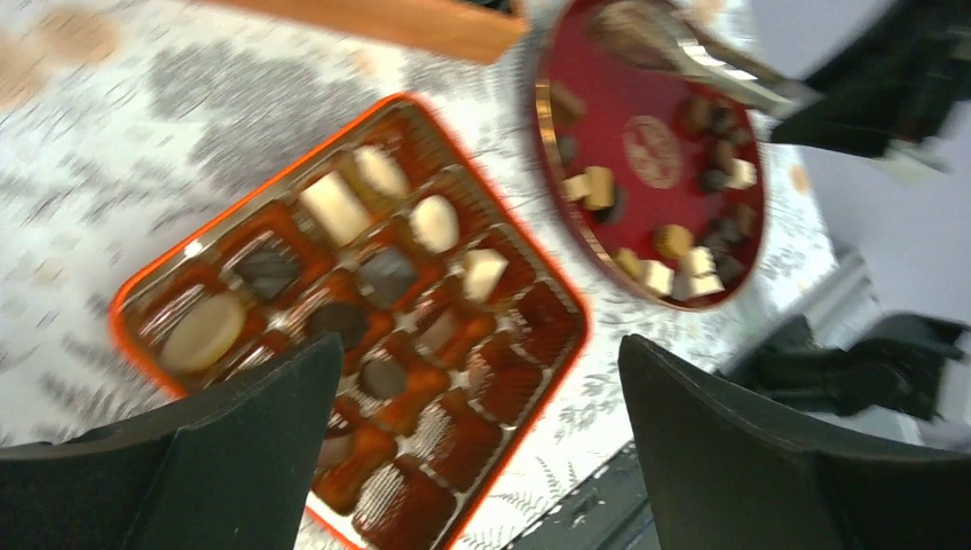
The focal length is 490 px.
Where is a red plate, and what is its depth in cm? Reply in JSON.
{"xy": [629, 128], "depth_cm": 44.2}
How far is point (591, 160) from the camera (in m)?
0.406
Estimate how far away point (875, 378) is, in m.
0.386
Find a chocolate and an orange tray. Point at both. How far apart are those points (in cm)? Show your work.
Chocolate: pixel (338, 317), depth ≈ 25.6 cm
Orange tray: pixel (395, 499), depth ≈ 25.9 cm
Offset across the image ≈ 10.0 cm
Depth offset = 25.9 - 25.6 = 0.3 cm
Total distance = √(offset across the image² + depth offset²) = √(10.0² + 0.3²) = 10.0 cm
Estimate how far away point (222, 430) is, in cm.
8.2
